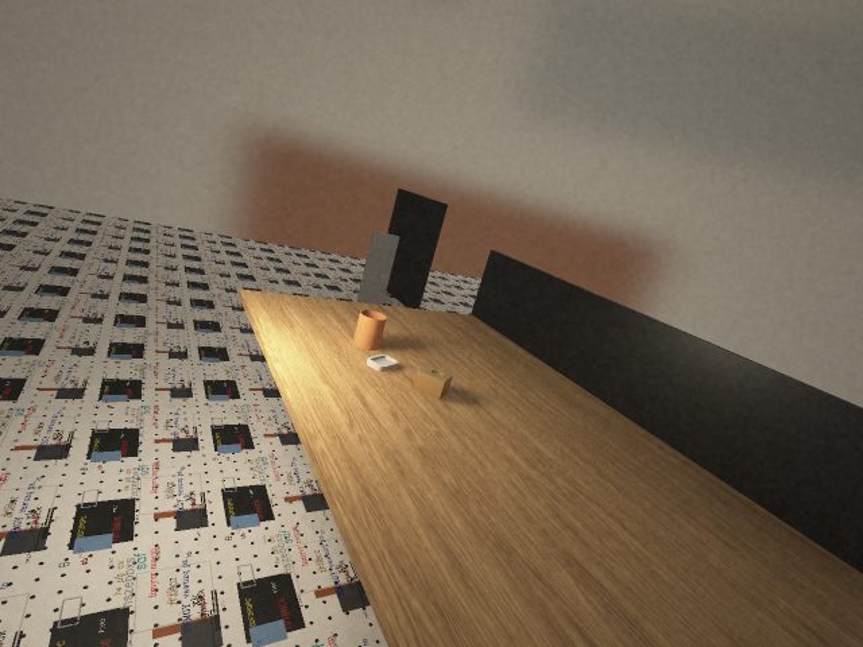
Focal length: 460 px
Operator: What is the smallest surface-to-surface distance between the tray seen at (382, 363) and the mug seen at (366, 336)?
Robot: Approximately 5.7 cm.
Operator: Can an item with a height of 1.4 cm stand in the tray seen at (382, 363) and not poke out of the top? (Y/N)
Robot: N.
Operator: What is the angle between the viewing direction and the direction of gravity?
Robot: Approximately 74°.
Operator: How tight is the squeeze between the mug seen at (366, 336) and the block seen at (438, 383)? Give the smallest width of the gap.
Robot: Approximately 19.8 cm.
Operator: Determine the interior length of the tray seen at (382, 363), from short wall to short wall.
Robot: Approximately 6.6 cm.
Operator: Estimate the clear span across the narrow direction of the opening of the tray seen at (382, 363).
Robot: Approximately 4.5 cm.
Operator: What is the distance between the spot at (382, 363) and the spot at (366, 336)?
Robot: Approximately 11.2 cm.
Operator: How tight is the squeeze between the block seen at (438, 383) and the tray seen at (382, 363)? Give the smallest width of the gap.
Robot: Approximately 8.5 cm.
